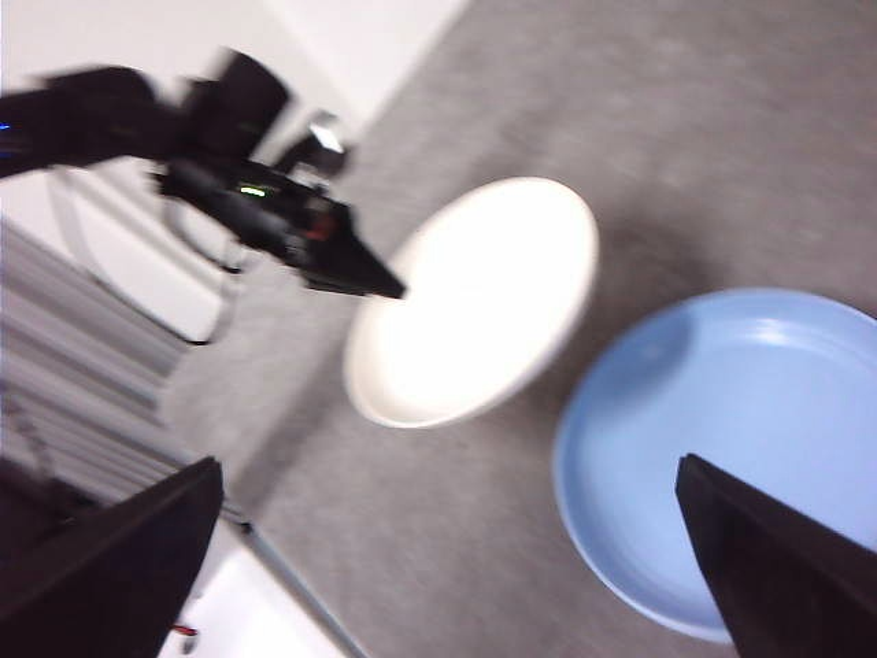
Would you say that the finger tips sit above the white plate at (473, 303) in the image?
No.
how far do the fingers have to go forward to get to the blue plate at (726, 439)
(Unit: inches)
About 7.8 inches, forward only.
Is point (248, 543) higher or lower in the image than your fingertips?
Point (248, 543) is lower in the image.
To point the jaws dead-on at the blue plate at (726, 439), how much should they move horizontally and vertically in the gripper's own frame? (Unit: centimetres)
Shift 15.6 centimetres right and 11.3 centimetres down.
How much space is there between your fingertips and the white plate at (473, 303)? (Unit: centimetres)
31.8 centimetres.
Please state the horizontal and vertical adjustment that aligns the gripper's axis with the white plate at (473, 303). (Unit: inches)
It's 0.7 inches right and 2.8 inches down.
